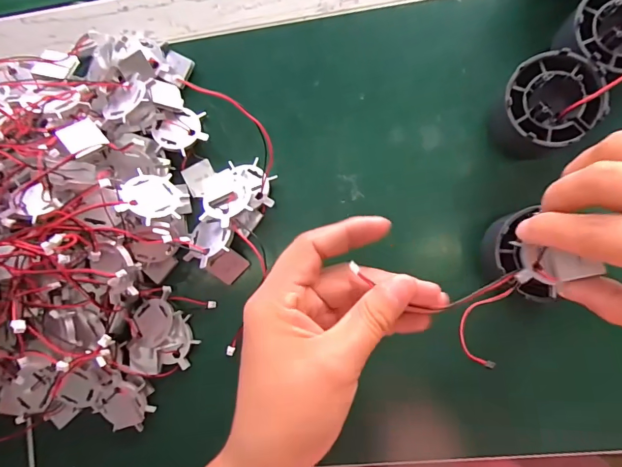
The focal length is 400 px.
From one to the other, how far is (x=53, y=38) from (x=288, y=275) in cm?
26.4

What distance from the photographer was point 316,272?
194 mm

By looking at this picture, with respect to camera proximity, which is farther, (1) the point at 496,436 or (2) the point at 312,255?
(1) the point at 496,436

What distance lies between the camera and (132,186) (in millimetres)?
248

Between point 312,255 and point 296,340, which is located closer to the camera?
point 296,340

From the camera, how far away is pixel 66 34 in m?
0.293

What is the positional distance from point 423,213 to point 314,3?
16.2cm

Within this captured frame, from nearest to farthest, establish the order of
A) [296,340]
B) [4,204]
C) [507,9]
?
[296,340], [4,204], [507,9]

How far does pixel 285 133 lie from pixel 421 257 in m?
0.123

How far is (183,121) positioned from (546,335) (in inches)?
11.52

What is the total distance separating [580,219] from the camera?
0.170m

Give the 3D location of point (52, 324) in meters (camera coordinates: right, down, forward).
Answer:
(-0.159, 0.056, 0.245)

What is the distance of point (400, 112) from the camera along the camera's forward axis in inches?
10.45

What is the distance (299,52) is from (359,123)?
6.5 cm

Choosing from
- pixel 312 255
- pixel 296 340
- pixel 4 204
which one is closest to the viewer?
pixel 296 340

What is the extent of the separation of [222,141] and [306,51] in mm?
84

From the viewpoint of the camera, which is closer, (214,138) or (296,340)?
(296,340)

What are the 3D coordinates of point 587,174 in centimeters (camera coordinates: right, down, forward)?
(11.6, -2.5, 16.7)

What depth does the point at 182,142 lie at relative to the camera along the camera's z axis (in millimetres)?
269

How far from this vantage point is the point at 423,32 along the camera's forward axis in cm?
26.5

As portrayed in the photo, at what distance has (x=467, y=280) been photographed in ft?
0.849

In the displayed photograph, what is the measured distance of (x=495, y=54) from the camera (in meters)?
0.259

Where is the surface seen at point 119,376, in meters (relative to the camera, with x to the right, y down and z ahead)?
(-0.129, 0.096, 0.268)
